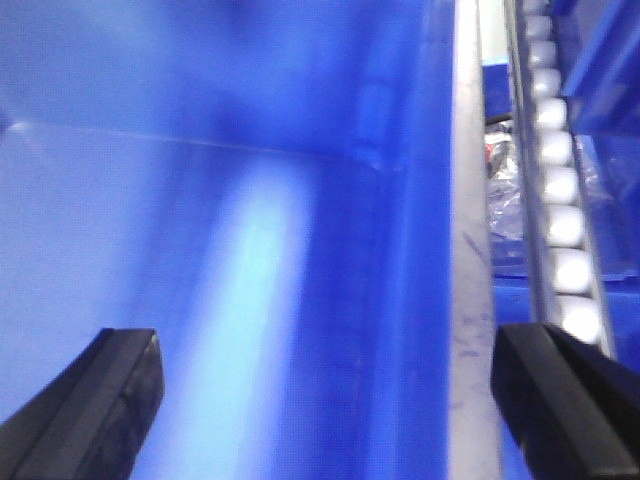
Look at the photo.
Input: What's the camera's distance to the spot at (98, 155)?
A) 205 millimeters
B) 111 millimeters
C) 694 millimeters
D) 377 millimeters
Output: D)
Input: What distance separates the spot at (623, 104) from the camera?
A) 616 millimeters
B) 379 millimeters
Output: B)
Input: Is the spot at (24, 205) farther from the camera than the spot at (74, 43), or is it the other way around?
A) the spot at (24, 205)
B) the spot at (74, 43)
Output: A)
Input: Looking at this photo, what's the depth of the spot at (257, 202)?
A) 184 millimeters
B) 1353 millimeters
C) 358 millimeters
D) 696 millimeters
Output: C)
Input: Which one's nearer, the spot at (402, 431) or the spot at (250, 136)?
A) the spot at (250, 136)
B) the spot at (402, 431)
Output: B)
